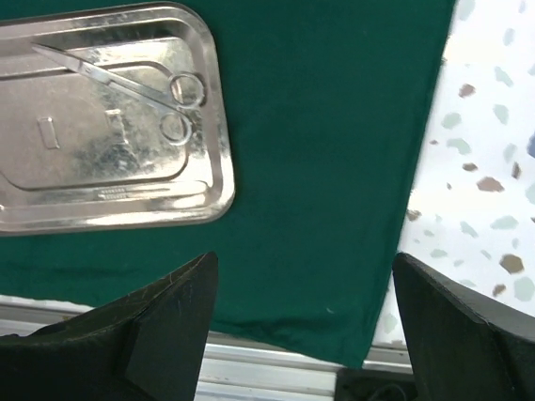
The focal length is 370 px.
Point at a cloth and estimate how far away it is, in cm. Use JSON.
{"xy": [329, 69], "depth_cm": 27.2}
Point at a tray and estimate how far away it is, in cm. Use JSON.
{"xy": [88, 162], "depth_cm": 30.4}
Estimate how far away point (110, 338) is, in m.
0.070
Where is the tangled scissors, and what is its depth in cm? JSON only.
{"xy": [165, 103], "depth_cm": 28.6}
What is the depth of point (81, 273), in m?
0.337
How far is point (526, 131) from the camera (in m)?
0.278
